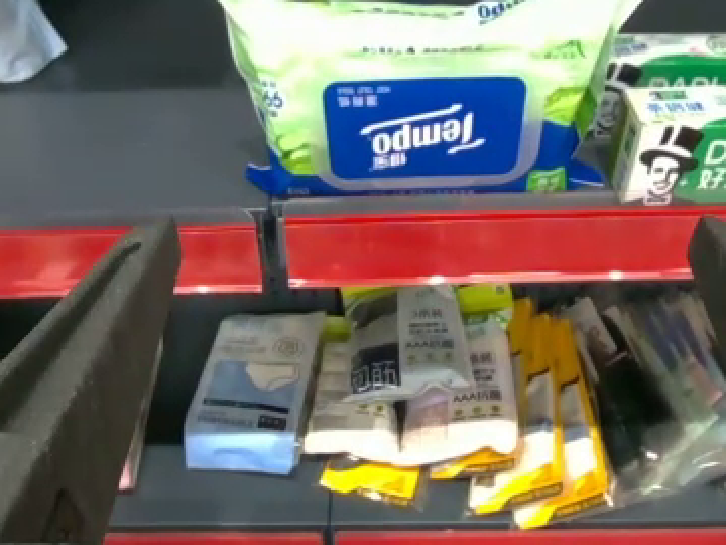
### What is the distance between the camera and the surface at x=37, y=259?
0.384m

### Judging from the image, how far is the surface at x=37, y=259 from the surface at x=257, y=95?
0.160m

### Measured from the camera, is the surface at x=257, y=95 farther than the surface at x=45, y=471? Answer yes or no.
yes

### What's the 3D distance the surface at x=263, y=107 to the surface at x=45, y=471?
0.279m

